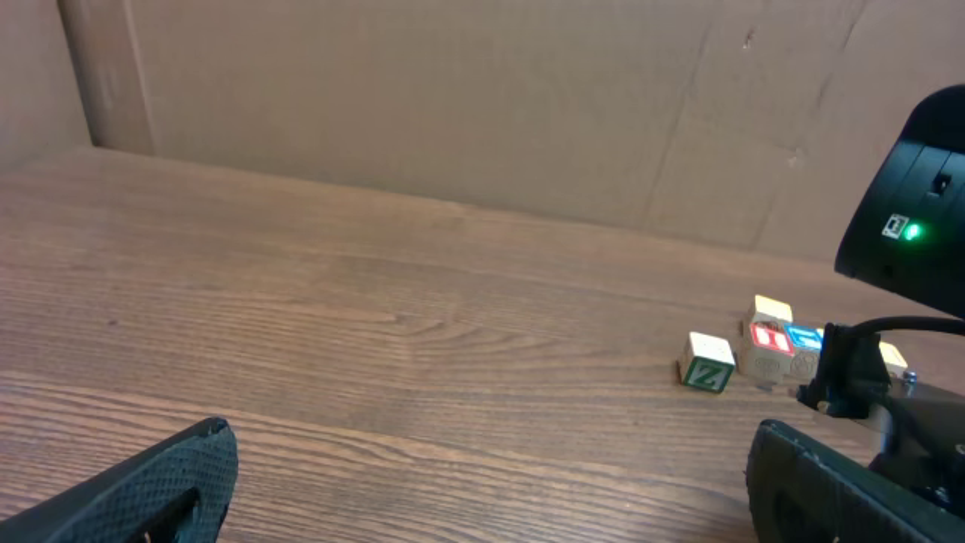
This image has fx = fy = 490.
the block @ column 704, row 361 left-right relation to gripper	right
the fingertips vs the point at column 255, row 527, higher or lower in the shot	higher
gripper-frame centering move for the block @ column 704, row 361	164mm to the right, 146mm down
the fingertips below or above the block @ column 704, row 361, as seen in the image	below
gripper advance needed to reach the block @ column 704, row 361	226mm
